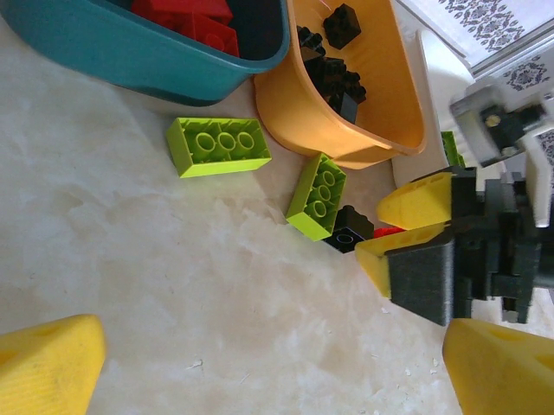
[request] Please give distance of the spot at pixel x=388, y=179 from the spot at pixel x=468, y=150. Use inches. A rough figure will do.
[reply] 7in
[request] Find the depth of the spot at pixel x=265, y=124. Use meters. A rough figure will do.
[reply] 0.27m
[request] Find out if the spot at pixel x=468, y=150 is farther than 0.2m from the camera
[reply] yes
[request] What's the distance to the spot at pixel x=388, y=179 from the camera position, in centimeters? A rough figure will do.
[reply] 37cm
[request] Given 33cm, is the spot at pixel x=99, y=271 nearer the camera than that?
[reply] yes
